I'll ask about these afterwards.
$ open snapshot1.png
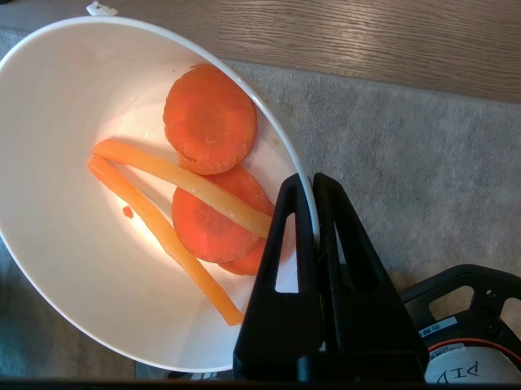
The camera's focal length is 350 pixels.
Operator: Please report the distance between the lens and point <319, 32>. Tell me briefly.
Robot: About 70.4 centimetres.
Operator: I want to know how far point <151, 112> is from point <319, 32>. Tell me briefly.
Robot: It's about 65.3 centimetres.
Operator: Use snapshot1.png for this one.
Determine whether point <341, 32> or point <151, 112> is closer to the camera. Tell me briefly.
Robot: The closer one is point <151, 112>.
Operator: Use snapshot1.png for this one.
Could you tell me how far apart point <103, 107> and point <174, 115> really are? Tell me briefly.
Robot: Straight line: 3.3 centimetres.
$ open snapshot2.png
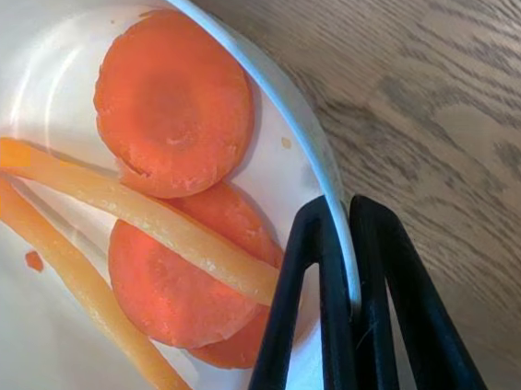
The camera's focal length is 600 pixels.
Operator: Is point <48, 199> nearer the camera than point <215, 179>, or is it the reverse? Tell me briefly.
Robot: Point <215, 179> is the nearer one.
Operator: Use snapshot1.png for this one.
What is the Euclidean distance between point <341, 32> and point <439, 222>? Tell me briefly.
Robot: The distance is about 44.9 centimetres.
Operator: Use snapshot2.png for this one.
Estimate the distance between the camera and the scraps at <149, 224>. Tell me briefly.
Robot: 13.5 centimetres or so.
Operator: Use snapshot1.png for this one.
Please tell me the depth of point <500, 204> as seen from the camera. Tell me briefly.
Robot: It's 69.8 centimetres away.
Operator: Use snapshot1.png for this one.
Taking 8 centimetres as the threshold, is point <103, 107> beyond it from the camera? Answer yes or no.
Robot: yes
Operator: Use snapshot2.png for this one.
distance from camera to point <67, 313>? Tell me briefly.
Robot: I'd say 16.6 centimetres.
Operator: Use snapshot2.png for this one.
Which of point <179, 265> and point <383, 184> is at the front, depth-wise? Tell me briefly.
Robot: I'd say point <179, 265>.
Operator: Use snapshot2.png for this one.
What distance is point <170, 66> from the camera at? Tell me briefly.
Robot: Point <170, 66> sits about 13.0 centimetres away.
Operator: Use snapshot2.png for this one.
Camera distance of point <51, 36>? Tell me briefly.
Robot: Somewhere near 14.6 centimetres.
